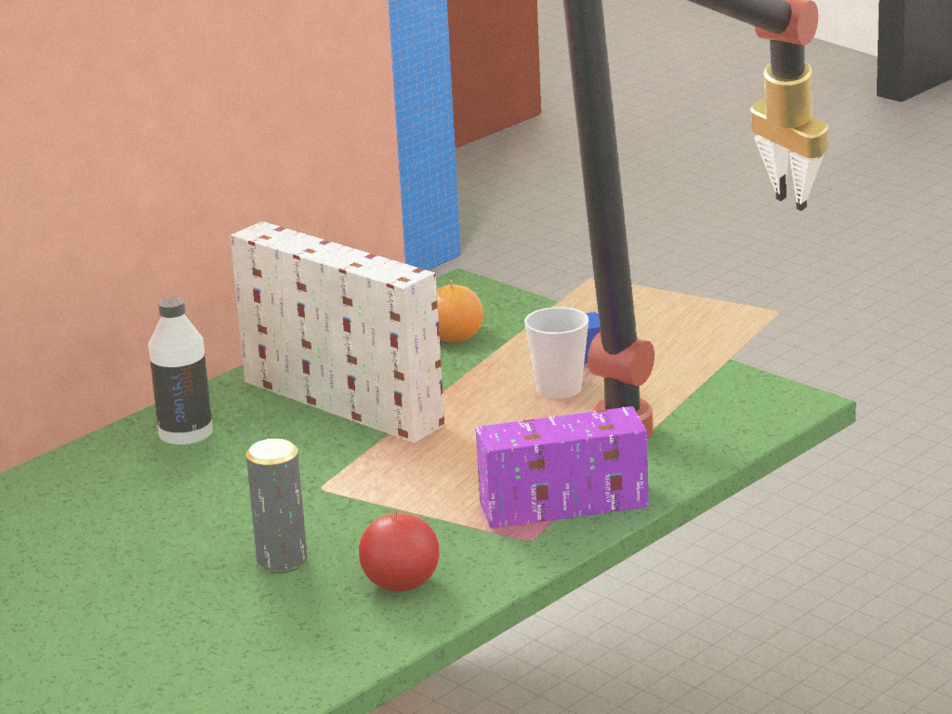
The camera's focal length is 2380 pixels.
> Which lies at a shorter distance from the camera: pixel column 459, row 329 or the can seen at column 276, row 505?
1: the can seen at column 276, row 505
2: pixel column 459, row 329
1
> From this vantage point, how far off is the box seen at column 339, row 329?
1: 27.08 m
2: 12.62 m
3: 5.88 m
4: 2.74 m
4
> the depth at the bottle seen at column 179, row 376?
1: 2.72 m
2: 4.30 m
1
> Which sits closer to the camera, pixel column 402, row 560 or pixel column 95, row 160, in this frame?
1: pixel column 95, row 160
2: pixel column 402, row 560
2
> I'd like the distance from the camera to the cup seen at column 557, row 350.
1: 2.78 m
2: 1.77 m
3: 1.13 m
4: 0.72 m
1
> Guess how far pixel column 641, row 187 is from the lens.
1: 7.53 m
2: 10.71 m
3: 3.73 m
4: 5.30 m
4
